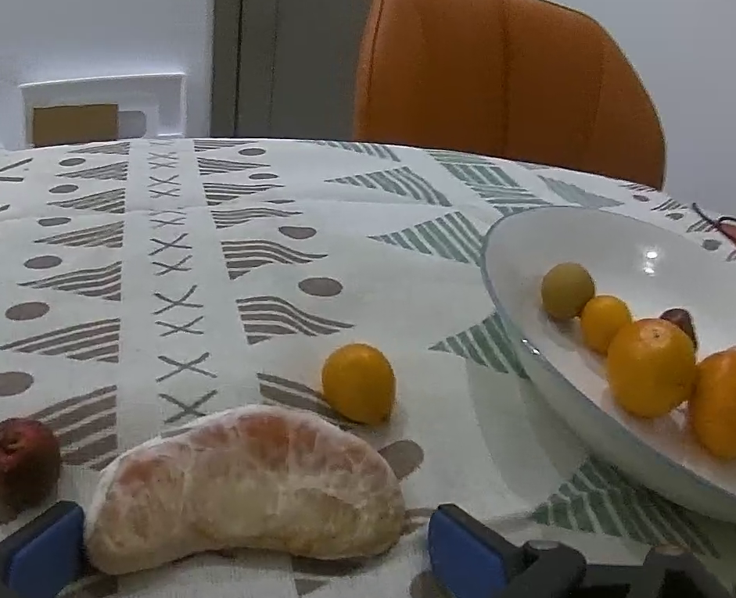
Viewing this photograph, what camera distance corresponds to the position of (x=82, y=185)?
324 mm

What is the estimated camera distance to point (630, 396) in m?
0.21

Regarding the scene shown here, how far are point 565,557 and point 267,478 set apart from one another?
0.271 feet

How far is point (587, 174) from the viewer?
19.74 inches

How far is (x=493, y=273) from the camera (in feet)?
0.74

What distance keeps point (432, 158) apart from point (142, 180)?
0.22 m

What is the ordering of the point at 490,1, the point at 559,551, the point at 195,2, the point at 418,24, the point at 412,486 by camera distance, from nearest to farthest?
the point at 559,551
the point at 412,486
the point at 418,24
the point at 490,1
the point at 195,2

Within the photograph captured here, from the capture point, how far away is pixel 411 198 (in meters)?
0.36

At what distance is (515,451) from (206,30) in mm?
1525

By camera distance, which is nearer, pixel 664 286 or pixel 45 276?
pixel 45 276

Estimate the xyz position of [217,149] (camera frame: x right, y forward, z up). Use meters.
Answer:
(-0.105, 0.400, 0.109)

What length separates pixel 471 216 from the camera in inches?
13.82

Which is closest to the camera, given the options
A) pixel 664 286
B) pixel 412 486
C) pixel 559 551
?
pixel 559 551

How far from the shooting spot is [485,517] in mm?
165

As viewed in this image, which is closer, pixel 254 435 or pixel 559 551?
pixel 559 551

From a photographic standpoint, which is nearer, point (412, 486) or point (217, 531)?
point (217, 531)

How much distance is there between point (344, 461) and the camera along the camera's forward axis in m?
0.15

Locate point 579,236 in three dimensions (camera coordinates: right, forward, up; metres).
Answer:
(0.111, 0.291, 0.035)

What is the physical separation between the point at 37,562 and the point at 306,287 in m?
0.17

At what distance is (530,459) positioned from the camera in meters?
0.19

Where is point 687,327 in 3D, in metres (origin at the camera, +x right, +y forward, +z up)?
(0.152, 0.245, -0.009)

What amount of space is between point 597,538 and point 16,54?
168.9 cm

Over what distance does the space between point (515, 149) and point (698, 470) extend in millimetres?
621
